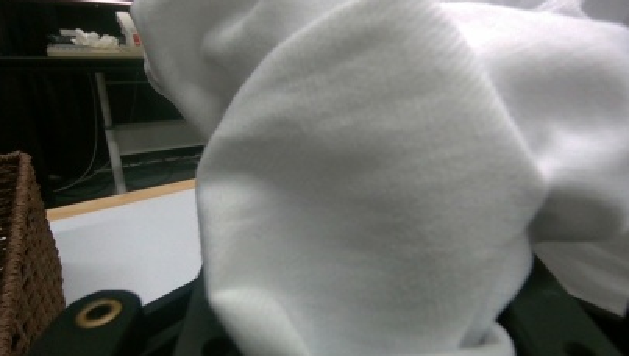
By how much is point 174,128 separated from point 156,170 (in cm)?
25.3

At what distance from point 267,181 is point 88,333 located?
42mm

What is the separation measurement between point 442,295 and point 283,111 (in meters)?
0.042

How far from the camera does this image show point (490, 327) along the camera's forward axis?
6.0 cm

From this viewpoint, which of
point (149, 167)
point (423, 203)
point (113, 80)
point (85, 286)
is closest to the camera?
point (423, 203)

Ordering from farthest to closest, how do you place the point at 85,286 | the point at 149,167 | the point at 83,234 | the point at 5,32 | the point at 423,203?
1. the point at 149,167
2. the point at 5,32
3. the point at 83,234
4. the point at 85,286
5. the point at 423,203

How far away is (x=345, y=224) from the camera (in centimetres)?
6.2

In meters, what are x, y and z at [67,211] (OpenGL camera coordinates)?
(-0.324, -0.044, -0.444)

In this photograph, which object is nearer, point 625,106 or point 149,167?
point 625,106

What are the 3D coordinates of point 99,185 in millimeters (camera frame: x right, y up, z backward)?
(-1049, -34, -1648)

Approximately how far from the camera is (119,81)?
147.6 cm

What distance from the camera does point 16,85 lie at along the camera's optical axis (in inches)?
46.66

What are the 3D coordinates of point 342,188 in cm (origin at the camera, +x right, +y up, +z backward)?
(0.5, -0.2, -6.1)

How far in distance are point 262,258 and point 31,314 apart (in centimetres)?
19.6

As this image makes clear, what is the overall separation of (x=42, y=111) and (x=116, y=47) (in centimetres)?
62.9

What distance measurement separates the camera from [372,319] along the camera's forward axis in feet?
0.200

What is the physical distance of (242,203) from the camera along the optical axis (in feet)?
0.218

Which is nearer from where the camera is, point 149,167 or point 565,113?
point 565,113

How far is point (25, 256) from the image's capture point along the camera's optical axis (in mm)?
199

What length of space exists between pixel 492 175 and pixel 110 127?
1658mm

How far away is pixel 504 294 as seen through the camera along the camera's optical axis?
0.198ft

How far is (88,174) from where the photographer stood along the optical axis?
1667mm

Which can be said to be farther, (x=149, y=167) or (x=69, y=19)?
(x=149, y=167)
